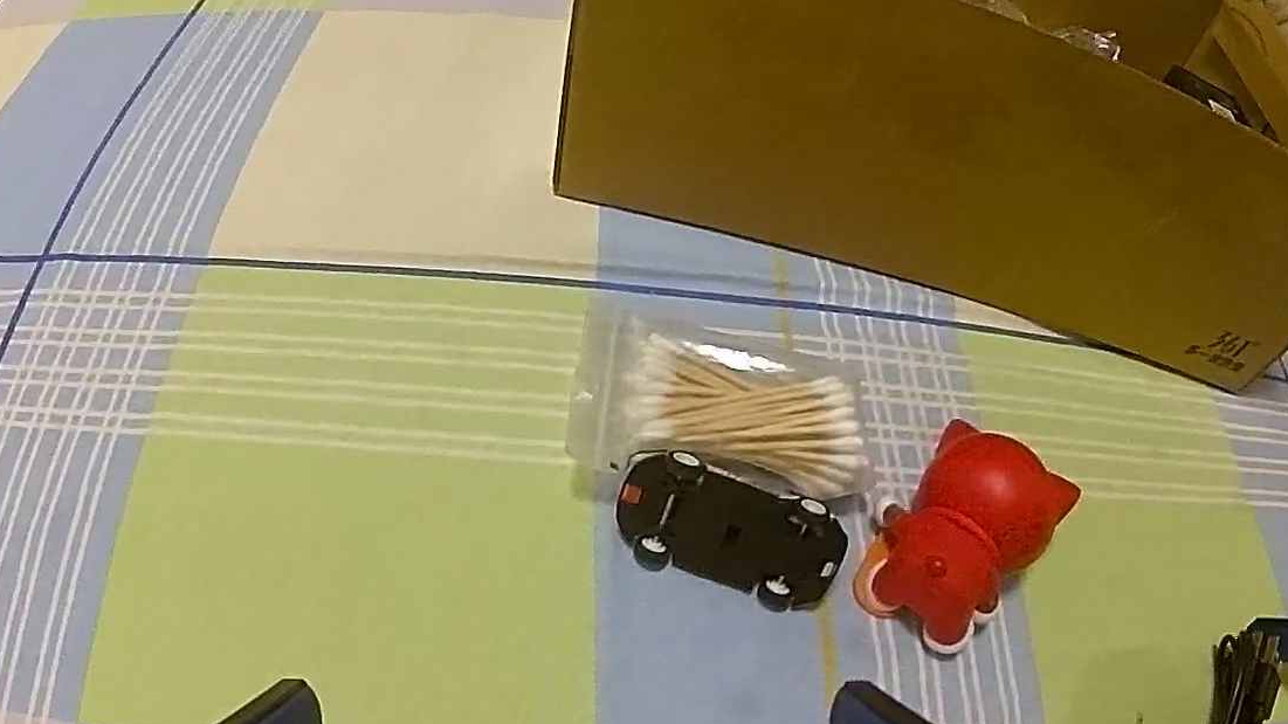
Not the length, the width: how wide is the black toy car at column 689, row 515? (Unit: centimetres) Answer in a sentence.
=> Measured across, the black toy car at column 689, row 515 comes to 3.0 centimeters.
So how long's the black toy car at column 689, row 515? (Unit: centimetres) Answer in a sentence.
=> Judging from the image, the black toy car at column 689, row 515 is about 6.6 centimeters long.
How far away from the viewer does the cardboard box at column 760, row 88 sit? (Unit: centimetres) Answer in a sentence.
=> From where the picture was taken, the cardboard box at column 760, row 88 is about 25.8 centimeters away.
